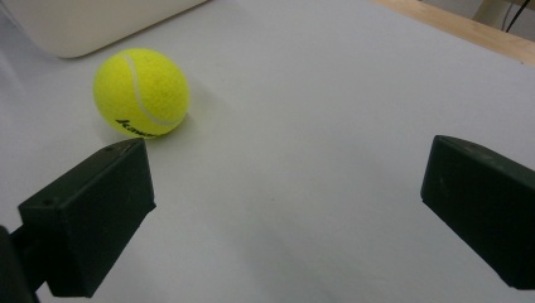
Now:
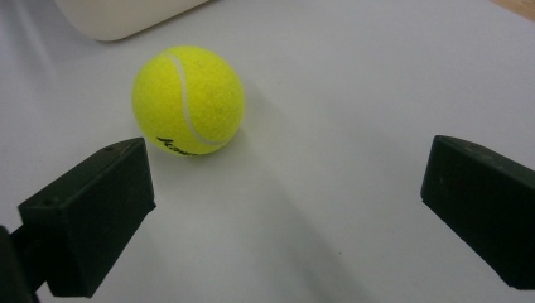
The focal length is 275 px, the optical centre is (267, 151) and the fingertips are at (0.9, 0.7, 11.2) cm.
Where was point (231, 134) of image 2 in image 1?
[179, 115]
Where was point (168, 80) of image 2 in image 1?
[121, 71]
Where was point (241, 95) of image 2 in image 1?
[184, 84]
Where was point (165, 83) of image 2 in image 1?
[119, 74]
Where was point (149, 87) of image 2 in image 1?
[106, 79]
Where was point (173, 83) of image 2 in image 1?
[125, 74]
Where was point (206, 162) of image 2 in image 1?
[161, 143]
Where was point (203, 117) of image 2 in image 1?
[152, 99]
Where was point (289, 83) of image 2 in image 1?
[231, 80]
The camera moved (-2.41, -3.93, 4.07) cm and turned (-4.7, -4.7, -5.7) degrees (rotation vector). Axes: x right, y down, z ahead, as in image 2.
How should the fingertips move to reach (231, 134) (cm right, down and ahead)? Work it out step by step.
Match in image 1: (179, 115)
Lens distortion: small
Corrected for the turn = (179, 115) rotated by (4.7, 4.7, 5.7) degrees = (207, 85)
Parallax in y = 85 - 134 = -49 px
Pixels from centre = 85 - 151 = -66 px
Depth = (focal length * move down - pixels from centre * move ahead) / parallax = (275 * (-3.93) - (-66) * 4.07) / (-49) = (-1080.75 - (-268.62)) / (-49) = -812.13 / (-49) = 16.6 cm
Right of the camera = (x - centre x) * depth / focal length = (231 - 267) * 16.6 / 275 = -2.2 cm
Down from the camera = (y - centre y) * depth / focal length = (134 - 151) * 16.6 / 275 = -1.0 cm
From the fingertips = (right, down, depth) - fingertips = (-2.2, -1.0, 16.6) - (0.9, 0.7, 11.2) = (-3.1, -1.7, 5.4) cm
If I closed now, would that point be between the fingertips? no
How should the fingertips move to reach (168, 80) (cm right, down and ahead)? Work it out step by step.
Match in image 1: (121, 71)
Lens distortion: small
Corrected for the turn = (121, 71) rotated by (4.7, 4.7, 5.7) degrees = (155, 36)
Parallax in y = 36 - 80 = -44 px
Pixels from centre = 36 - 151 = -115 px
Depth = (focal length * move down - pixels from centre * move ahead) / parallax = (275 * (-3.93) - (-115) * 4.07) / (-44) = (-1080.75 - (-468.05)) / (-44) = -612.7 / (-44) = 13.9 cm
Right of the camera = (x - centre x) * depth / focal length = (168 - 267) * 13.9 / 275 = -5.0 cm
Down from the camera = (y - centre y) * depth / focal length = (80 - 151) * 13.9 / 275 = -3.6 cm
From the fingertips = (right, down, depth) - fingertips = (-5.0, -3.6, 13.9) - (0.9, 0.7, 11.2) = (-5.9, -4.3, 2.7) cm
If I closed now, would that point be between the fingertips? no
